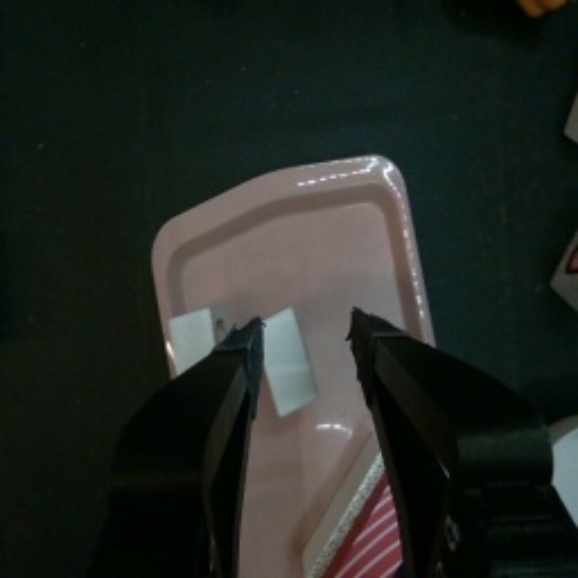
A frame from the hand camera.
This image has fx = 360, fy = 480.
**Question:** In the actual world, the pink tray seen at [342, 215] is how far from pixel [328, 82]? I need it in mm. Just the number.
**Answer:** 63

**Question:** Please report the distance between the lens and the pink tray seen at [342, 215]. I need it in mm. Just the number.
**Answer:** 223

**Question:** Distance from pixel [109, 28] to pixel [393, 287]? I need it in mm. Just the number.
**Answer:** 218

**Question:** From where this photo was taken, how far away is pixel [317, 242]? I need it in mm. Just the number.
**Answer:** 223

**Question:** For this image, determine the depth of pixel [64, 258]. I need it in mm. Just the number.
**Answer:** 221

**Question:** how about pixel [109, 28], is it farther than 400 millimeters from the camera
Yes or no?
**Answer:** no

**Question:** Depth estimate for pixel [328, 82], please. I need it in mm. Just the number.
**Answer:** 221

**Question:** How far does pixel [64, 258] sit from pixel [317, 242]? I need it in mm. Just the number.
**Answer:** 159

